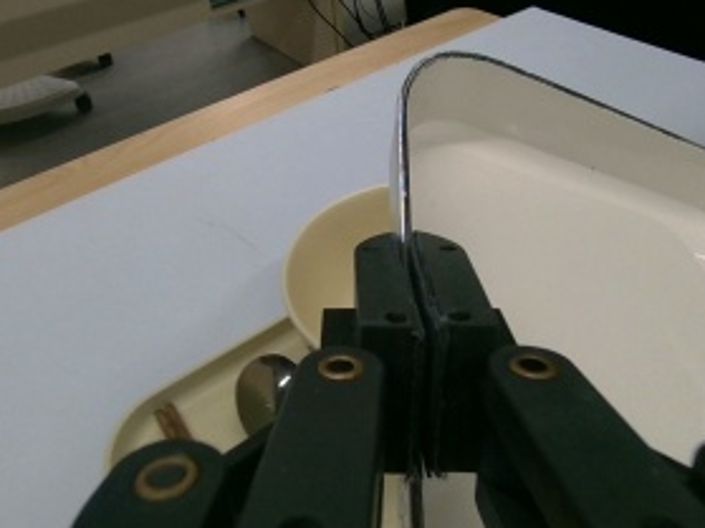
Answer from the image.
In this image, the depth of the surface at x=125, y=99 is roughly 1.776 m.
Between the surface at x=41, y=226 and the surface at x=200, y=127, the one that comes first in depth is the surface at x=41, y=226.
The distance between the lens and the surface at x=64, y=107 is 1.767 m.
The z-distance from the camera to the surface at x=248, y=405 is 0.257 m.
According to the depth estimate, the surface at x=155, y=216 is 0.391 m from the camera.
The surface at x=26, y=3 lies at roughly 1.169 m from the camera.
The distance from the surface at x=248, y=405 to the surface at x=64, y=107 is 1.848 m.
